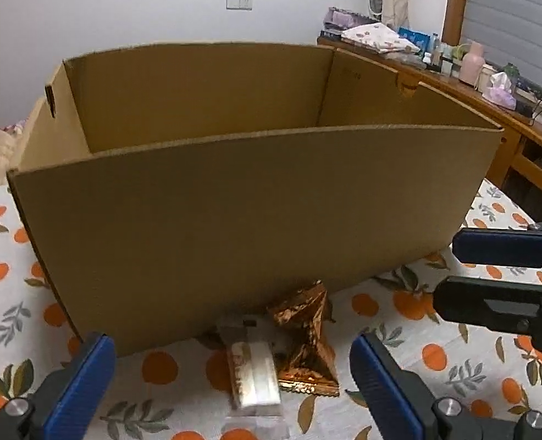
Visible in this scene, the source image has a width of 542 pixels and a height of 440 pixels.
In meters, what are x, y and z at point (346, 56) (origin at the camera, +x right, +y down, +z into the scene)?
(0.090, -0.190, 0.354)

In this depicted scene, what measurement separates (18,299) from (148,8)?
6.366 ft

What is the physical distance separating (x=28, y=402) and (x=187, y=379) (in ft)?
0.368

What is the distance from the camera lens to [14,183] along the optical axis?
85 mm

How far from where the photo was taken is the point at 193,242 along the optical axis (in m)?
0.136

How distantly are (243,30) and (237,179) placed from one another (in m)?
2.136

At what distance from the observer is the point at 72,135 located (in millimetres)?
220

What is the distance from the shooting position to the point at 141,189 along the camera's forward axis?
0.357 feet

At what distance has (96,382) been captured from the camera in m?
0.085

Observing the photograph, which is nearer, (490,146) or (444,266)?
(490,146)

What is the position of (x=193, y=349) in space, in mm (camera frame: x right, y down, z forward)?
(-43, 73, 178)

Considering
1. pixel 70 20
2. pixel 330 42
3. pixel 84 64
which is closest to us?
pixel 84 64

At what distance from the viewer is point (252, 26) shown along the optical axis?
1.906m

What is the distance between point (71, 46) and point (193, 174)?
6.510ft

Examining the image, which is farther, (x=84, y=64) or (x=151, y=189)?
(x=84, y=64)

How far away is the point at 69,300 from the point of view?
12.4cm

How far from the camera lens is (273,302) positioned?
196 millimetres

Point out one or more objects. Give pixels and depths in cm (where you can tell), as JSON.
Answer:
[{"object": "crinkled copper foil packet", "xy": [304, 337], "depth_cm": 17.5}, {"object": "wooden counter", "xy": [529, 139]}, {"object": "open cardboard box", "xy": [238, 221], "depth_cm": 14.0}, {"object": "clear-wrapped snack bar", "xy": [254, 378]}]
